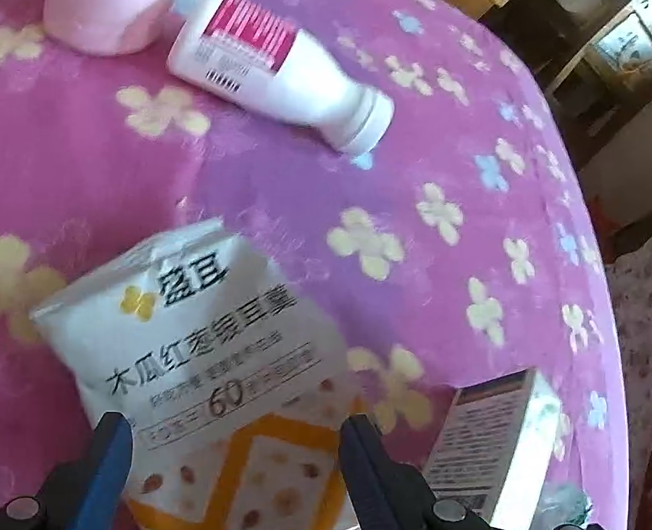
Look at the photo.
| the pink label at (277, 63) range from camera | 18.5 cm. |
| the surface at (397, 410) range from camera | 19.1 cm. |
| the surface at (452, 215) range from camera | 27.6 cm. |
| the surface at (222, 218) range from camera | 18.2 cm. |
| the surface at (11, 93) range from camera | 15.3 cm. |
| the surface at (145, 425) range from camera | 11.9 cm. |
